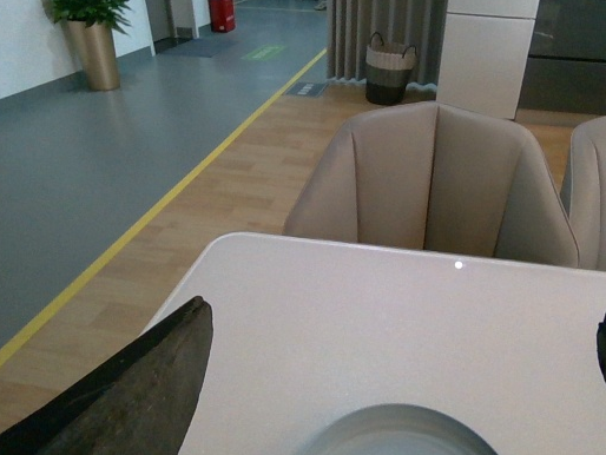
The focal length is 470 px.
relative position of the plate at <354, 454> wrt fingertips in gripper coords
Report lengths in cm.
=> left by 1.4cm, then down by 33.7cm, then forward by 18.9cm
